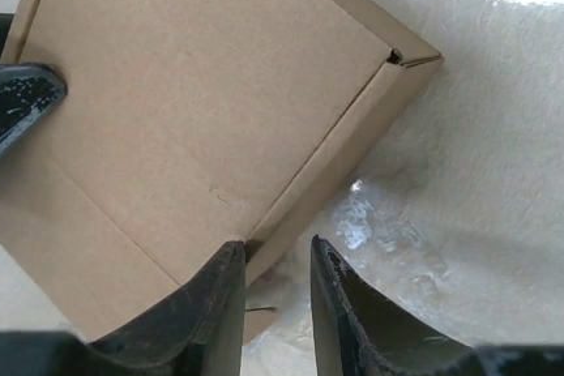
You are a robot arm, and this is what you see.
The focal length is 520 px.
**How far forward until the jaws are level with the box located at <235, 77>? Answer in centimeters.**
Around 3 centimeters to go.

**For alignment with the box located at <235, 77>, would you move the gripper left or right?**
Pretty sure it's left.

